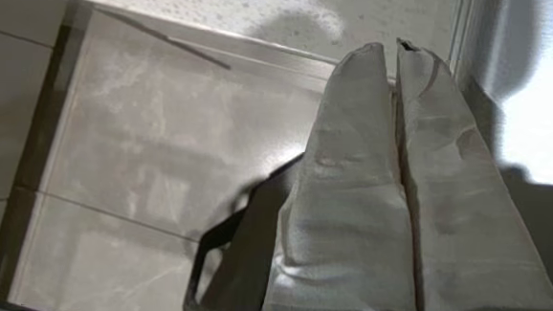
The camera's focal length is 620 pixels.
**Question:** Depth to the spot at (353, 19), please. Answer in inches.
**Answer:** The distance from the camera to the spot at (353, 19) is 16.2 inches.

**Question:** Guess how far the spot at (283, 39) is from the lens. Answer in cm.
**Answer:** The spot at (283, 39) has a depth from the camera of 42.2 centimeters.

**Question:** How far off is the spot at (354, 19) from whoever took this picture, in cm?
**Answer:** In camera coordinates, the spot at (354, 19) has a depth of 41.1 centimeters.

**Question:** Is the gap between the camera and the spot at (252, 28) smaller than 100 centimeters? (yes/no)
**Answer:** Yes

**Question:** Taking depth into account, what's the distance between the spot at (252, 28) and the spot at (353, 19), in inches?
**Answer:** Measured in 3D, the distance from the spot at (252, 28) to the spot at (353, 19) is 2.8 inches.

